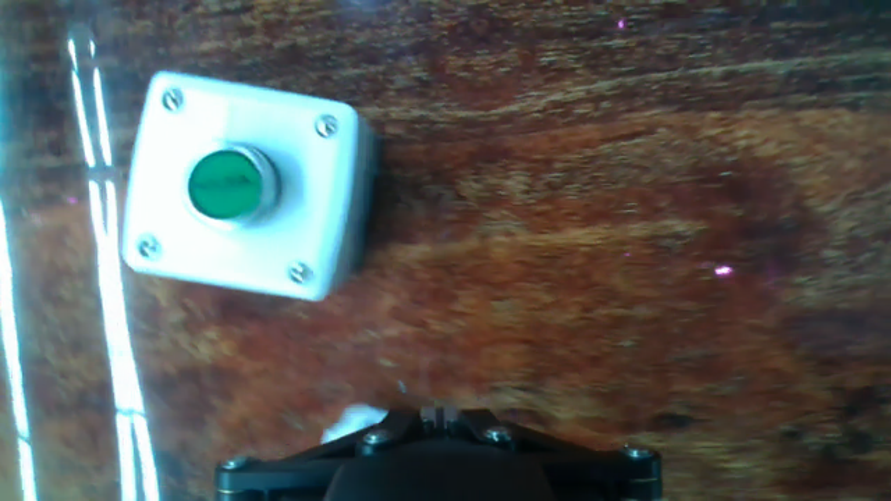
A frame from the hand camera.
> Find the true width of the green button at 224,180.
0.9 inches
